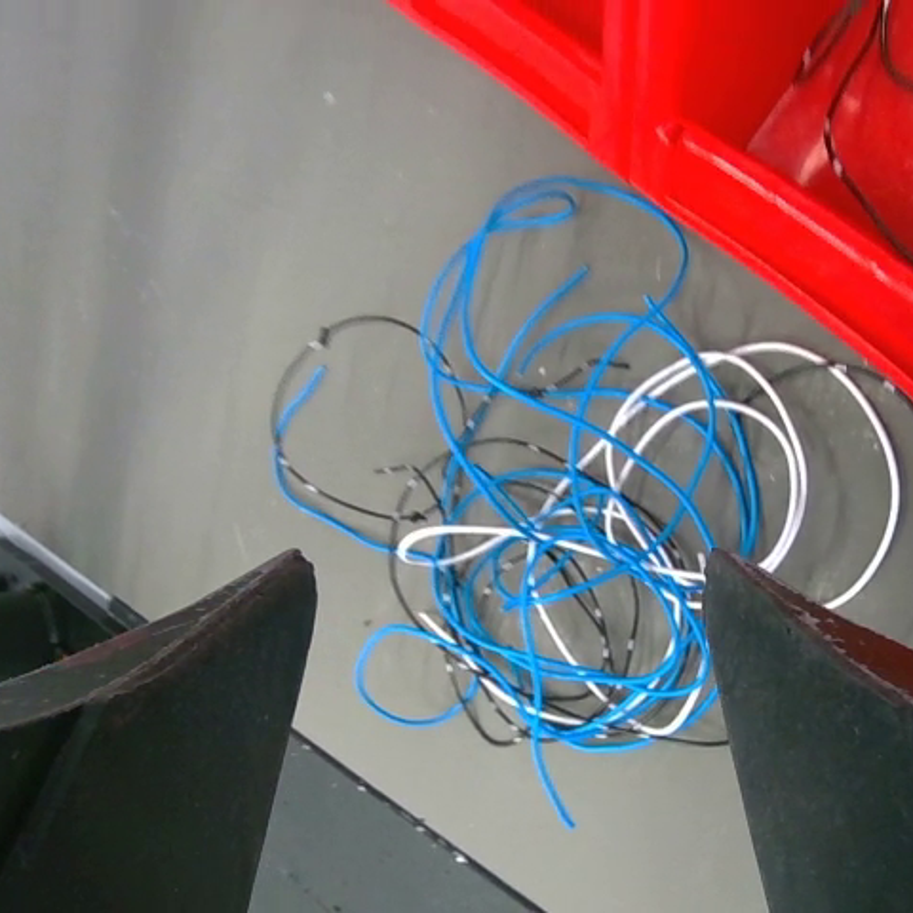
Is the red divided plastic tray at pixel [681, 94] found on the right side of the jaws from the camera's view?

Yes

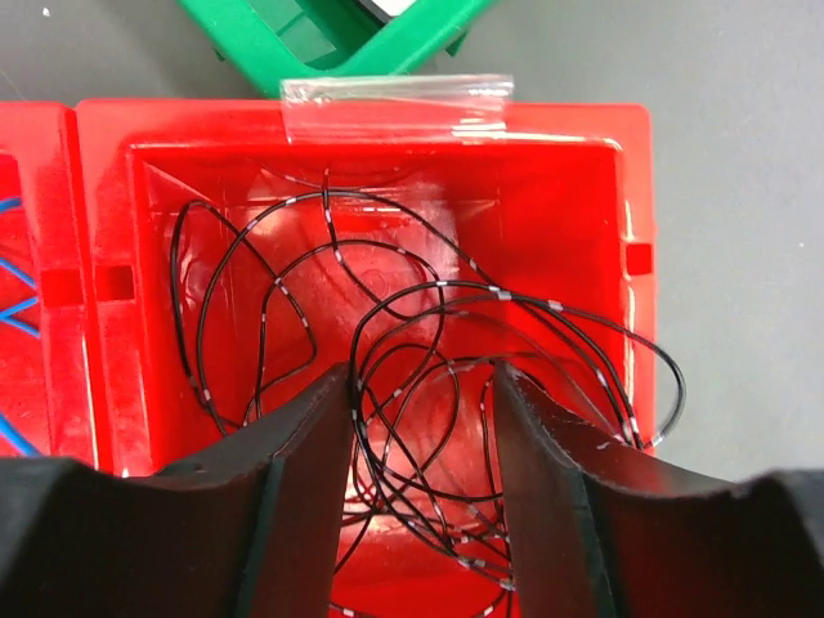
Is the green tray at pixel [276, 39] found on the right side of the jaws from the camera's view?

No

